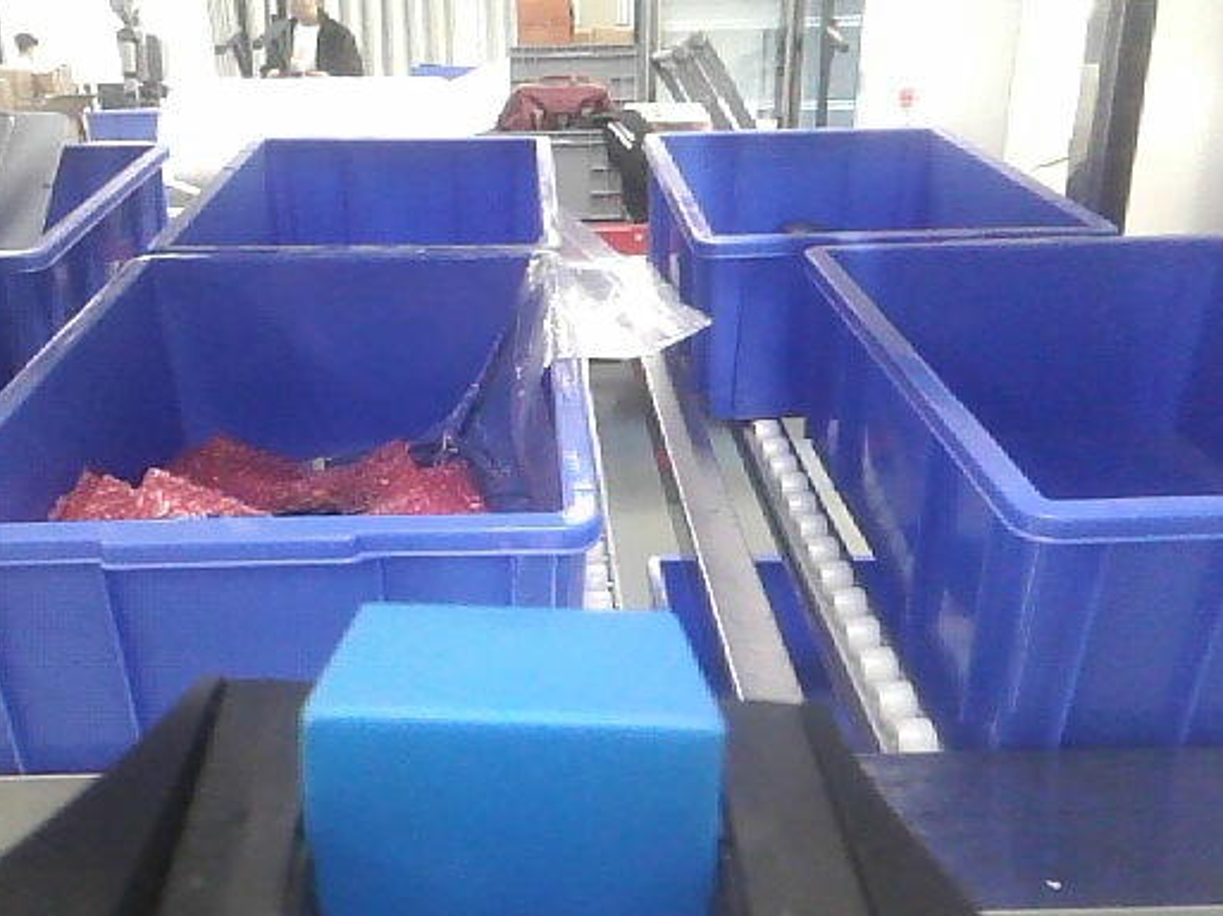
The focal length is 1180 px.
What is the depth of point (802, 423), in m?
1.03
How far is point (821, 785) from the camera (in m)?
0.10
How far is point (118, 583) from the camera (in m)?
0.57
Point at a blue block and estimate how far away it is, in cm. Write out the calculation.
Position in the image: (513, 764)
Edges: (313, 849), (716, 849)
Apparent size = 716 − 313 = 403 px
Physical size ≈ 3.2 cm
Depth = focal length × physical size ÷ apparent size = 1180 × 3.2 ÷ 403 = 9.4 cm
